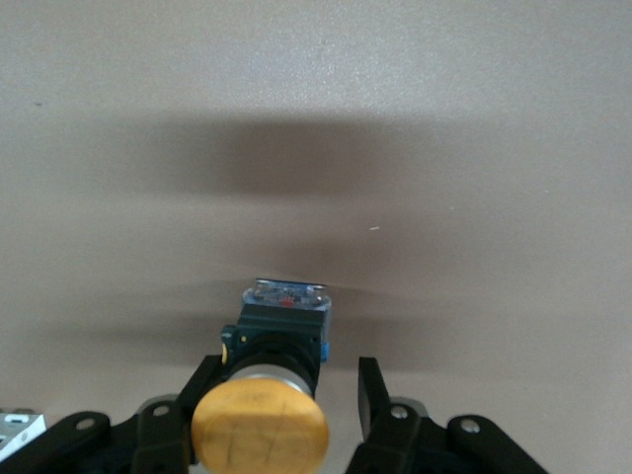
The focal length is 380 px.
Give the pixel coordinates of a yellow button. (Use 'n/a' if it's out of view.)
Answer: (x=262, y=429)
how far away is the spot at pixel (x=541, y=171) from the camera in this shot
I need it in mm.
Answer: 156mm, roughly.
